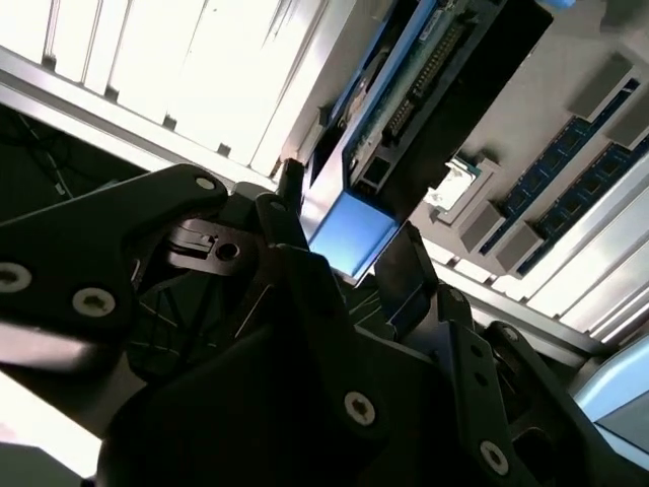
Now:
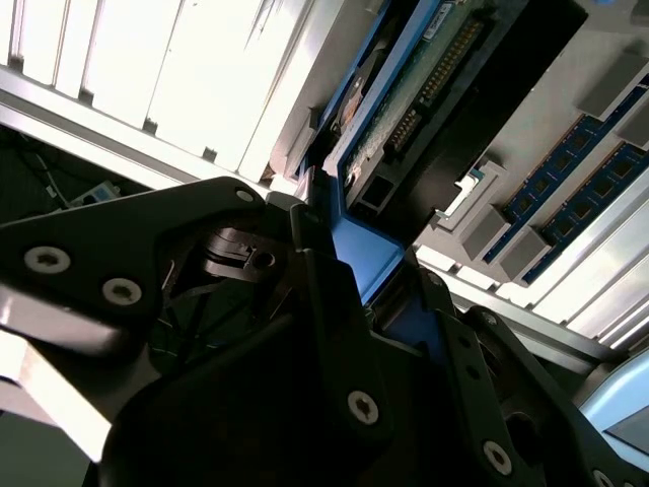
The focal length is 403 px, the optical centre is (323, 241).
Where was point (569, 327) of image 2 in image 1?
[562, 321]
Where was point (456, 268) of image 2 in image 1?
[455, 261]
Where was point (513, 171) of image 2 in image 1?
[508, 169]
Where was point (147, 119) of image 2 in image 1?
[167, 115]
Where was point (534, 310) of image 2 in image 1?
[529, 304]
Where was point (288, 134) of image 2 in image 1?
[299, 131]
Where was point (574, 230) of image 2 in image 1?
[565, 225]
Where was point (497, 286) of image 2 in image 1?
[493, 279]
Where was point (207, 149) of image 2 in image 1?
[222, 145]
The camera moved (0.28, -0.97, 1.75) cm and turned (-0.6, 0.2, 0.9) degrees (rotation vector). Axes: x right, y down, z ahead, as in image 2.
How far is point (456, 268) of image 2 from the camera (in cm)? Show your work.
In image 1: (455, 261)
Lens distortion: small
Corrected for the turn = (455, 261) rotated by (0.6, -0.2, -0.9) degrees = (454, 255)
Shift in y = 255 - 268 = -13 px
Pixels from centre = 255 - 241 = 14 px
Depth = (focal length × move down - pixels from centre × move ahead) / shift = (403 × (-0.97) - 14 × 1.75) / (-13) = (-390.91 - 24.5) / (-13) = -415.41 / (-13) = 32.0 cm
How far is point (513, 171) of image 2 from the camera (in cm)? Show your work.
In image 1: (508, 169)
Lens distortion: small
Corrected for the turn = (508, 169) rotated by (0.6, -0.2, -0.9) degrees = (505, 162)
Shift in y = 162 - 171 = -9 px, too small to triangulate
Estimated depth ≈ 26.3 cm
